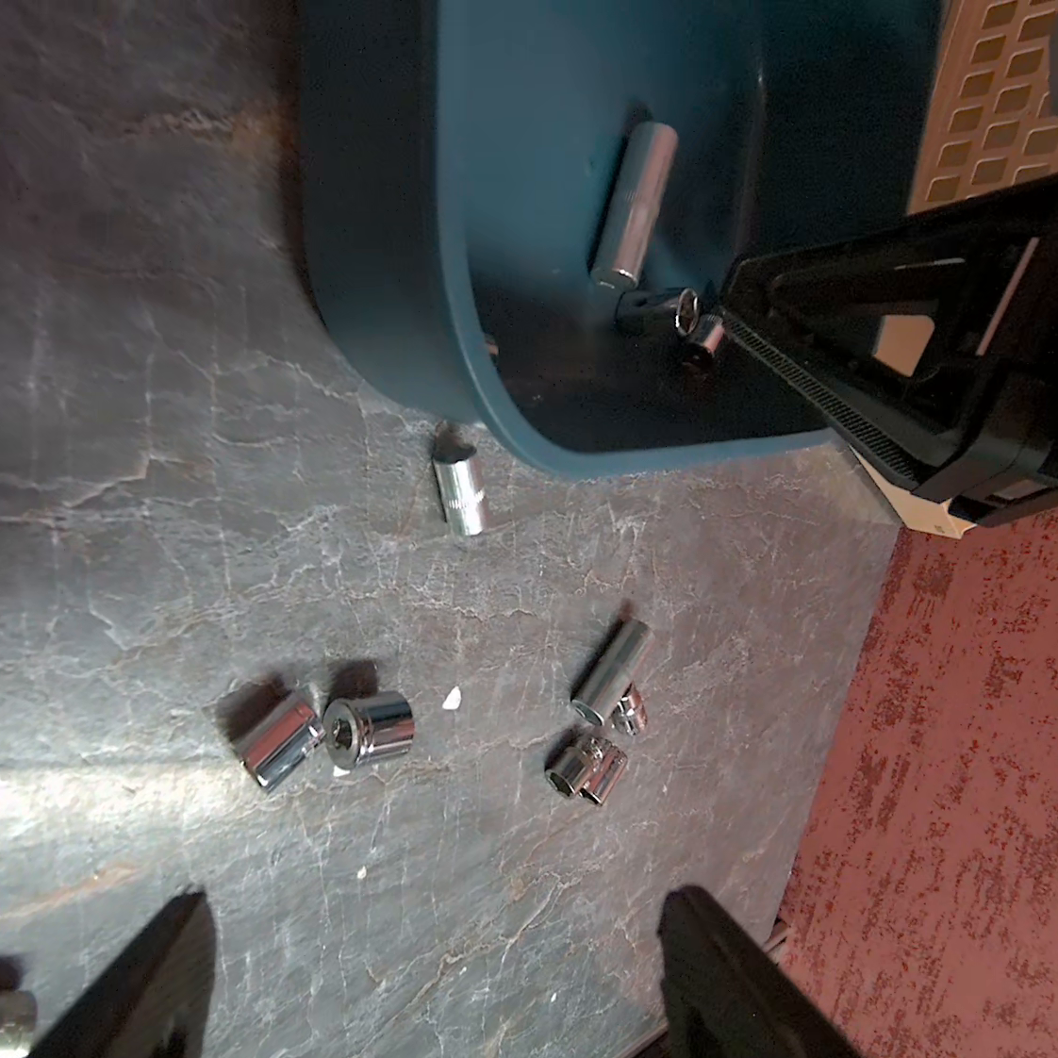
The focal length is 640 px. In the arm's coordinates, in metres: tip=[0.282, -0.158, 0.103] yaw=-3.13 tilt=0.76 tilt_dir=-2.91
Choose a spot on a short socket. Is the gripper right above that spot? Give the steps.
Short socket: at (277, 744)
Going straight down, the gripper lands at: (184, 687)
Offset right in the image ≈ 0.017 m
Offset up in the image ≈ -0.016 m
Image right, in the arm's axes = (cos(yaw), sin(yaw)) = (cos(-3.13), sin(-3.13)) = (-1.000, -0.012)
Image up, in the arm's axes = (-sin(yaw), cos(yaw)) = (0.012, -1.000)
Move = offset right * image right + offset up * image up = 0.017 * (-1.000, -0.012) + (-0.016) * (0.012, -1.000) = (-0.017, 0.016) m
New position = tip + move = (0.282, -0.158) + (-0.017, 0.016) = (0.265, -0.142) m
Length of the move = sqrt((-0.017)^2 + 0.016^2) = 0.023 m
Lined up (within 0.02 m)? 0.023 >= 0.02, so no
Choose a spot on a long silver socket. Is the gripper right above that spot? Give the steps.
Long silver socket: at (636, 198)
Going straight down, the gripper lands at: (184, 687)
Offset right in the image ≈ 0.159 m
Offset up in the image ≈ 0.120 m
Image right, in the arm's axes = (cos(yaw), sin(yaw)) = (cos(-3.13), sin(-3.13)) = (-1.000, -0.012)
Image up, in the arm's axes = (-sin(yaw), cos(yaw)) = (0.012, -1.000)
Move = offset right * image right + offset up * image up = 0.159 * (-1.000, -0.012) + 0.120 * (0.012, -1.000) = (-0.158, -0.122) m
New position = tip + move = (0.282, -0.158) + (-0.158, -0.122) = (0.124, -0.280) m
Length of the move = sqrt((-0.158)^2 + (-0.122)^2) = 0.200 m
Lined up (within 0.02 m)? 0.200 >= 0.02, so no
